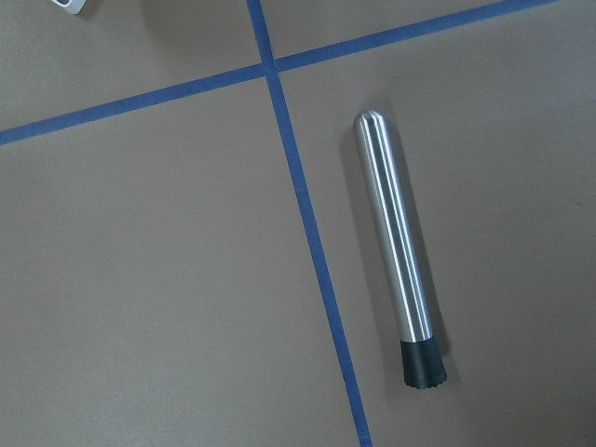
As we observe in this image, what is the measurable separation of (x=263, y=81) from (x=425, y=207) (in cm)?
15.6

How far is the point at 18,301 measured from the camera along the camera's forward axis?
336mm

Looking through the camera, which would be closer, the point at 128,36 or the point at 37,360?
the point at 128,36

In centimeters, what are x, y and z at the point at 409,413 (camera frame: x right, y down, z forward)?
(8.9, 15.1, 34.9)

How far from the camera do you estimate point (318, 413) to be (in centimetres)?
34.7

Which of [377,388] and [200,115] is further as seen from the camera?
[377,388]

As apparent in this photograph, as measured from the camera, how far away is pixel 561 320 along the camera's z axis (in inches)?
13.54

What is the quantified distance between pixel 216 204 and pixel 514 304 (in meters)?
0.247

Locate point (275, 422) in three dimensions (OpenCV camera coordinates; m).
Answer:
(-0.019, 0.158, 0.348)

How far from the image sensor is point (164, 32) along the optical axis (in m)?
0.320

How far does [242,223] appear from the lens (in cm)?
33.3

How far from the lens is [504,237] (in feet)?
1.107

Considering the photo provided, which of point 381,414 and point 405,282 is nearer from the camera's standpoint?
point 405,282

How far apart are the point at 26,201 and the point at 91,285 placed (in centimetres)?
8.0

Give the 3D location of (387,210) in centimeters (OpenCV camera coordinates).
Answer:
(6.6, -1.1, 31.9)

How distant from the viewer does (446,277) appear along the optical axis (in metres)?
0.340

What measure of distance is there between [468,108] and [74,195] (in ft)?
1.007

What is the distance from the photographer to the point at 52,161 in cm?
32.7

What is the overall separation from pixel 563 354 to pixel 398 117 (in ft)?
0.758

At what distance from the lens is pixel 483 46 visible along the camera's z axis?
0.324 m

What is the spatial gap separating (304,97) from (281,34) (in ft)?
0.159
